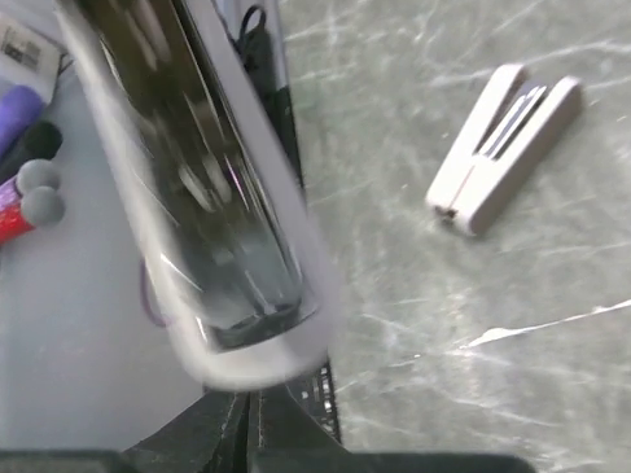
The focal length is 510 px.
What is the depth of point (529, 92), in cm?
30.6
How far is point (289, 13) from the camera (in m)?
0.490
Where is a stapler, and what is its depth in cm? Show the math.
Pixel: (518, 118)
Edges: (466, 121), (534, 166)
Span in pixels = √((534 - 466)² + (166 - 121)²) = 82 px
Real span ≈ 5.0 cm
Depth = focal length · real span / span in pixels = 510 · 5.0 / 82 = 31.1 cm
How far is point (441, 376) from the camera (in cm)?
32.0
